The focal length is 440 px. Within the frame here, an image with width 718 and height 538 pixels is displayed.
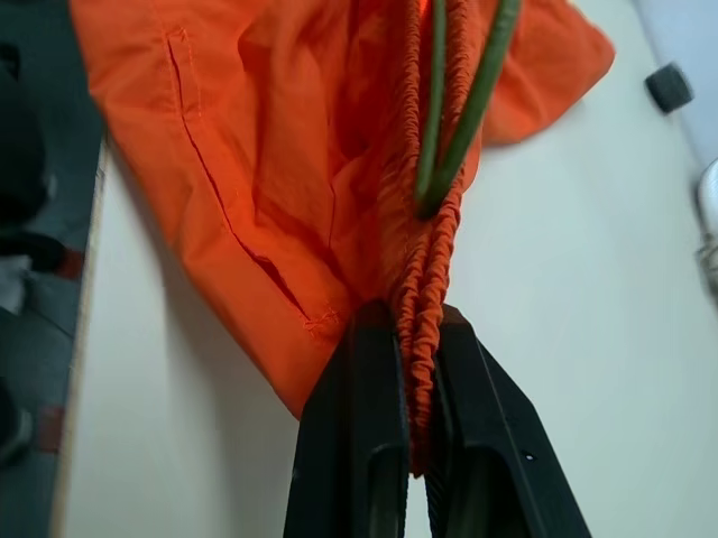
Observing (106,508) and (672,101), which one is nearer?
(106,508)

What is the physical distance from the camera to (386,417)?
61mm

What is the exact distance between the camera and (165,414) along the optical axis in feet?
0.416

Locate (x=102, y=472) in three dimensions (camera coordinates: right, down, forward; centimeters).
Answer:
(-6.6, 5.4, 11.6)

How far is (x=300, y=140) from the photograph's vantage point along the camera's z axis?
0.141 m

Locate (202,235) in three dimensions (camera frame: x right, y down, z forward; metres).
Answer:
(-0.042, -0.009, 0.123)

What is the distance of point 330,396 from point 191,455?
0.269ft

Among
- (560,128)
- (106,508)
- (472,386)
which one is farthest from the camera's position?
(560,128)

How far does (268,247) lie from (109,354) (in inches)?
2.12

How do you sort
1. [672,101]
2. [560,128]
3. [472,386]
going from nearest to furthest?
[472,386], [560,128], [672,101]

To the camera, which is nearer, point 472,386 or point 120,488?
point 472,386

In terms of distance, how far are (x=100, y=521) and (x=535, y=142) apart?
318 millimetres

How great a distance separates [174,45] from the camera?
0.141m

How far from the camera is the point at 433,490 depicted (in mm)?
67

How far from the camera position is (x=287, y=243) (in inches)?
5.28

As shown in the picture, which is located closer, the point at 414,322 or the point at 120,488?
the point at 414,322

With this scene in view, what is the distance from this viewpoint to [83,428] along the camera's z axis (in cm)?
11.6

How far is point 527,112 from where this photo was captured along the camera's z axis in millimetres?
283

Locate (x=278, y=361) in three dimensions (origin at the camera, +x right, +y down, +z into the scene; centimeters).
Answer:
(-1.9, 2.3, 11.0)

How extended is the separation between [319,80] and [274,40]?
0.83 inches

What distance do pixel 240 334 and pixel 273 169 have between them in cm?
5.4

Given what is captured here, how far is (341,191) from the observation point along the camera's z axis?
137 mm
